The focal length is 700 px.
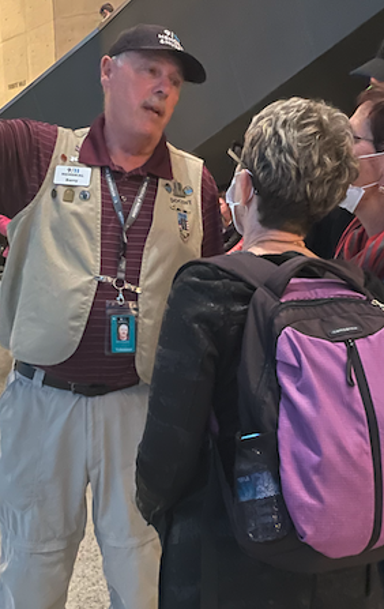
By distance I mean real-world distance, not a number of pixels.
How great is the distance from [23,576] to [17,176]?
1.00 metres

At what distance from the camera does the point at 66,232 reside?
1.72 meters

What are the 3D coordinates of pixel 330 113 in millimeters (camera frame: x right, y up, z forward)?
(218, 296, 1133)

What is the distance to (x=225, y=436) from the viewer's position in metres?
1.05

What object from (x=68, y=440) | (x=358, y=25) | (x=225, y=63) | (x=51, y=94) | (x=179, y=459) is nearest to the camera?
(x=179, y=459)

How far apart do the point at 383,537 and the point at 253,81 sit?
7.17m

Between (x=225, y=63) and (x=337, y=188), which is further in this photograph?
(x=225, y=63)

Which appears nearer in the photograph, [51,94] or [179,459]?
[179,459]

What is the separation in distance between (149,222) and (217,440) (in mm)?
852

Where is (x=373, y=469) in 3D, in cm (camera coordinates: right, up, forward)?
(26, -23, 97)

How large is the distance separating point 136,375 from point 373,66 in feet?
3.47

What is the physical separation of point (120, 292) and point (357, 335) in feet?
2.75

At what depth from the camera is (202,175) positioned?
1.96 m

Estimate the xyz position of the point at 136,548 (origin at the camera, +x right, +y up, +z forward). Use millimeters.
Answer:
(-148, -650, 1812)

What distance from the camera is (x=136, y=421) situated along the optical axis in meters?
1.79

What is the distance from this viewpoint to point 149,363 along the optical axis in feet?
5.73

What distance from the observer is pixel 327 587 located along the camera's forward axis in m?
1.05

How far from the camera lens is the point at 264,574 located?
40.3 inches

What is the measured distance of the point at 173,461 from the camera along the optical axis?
1.05 meters

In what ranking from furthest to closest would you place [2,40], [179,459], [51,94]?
1. [2,40]
2. [51,94]
3. [179,459]

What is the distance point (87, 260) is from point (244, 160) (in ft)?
2.26

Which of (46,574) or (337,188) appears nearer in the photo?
(337,188)

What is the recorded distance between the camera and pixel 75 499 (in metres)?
1.79
